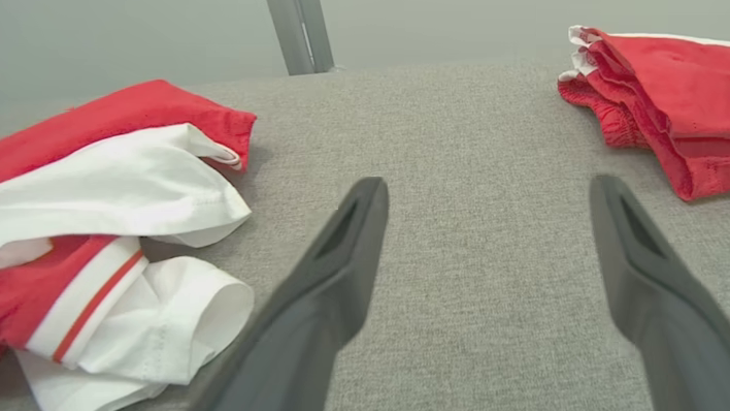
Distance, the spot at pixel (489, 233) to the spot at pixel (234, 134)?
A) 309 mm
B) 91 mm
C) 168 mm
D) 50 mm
C)

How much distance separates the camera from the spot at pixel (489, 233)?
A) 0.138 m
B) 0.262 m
B)

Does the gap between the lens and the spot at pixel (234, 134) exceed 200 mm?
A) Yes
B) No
A)

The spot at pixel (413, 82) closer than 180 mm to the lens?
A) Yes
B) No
B)

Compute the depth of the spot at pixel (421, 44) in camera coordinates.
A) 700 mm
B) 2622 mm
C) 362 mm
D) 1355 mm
A)

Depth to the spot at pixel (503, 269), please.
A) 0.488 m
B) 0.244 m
B)

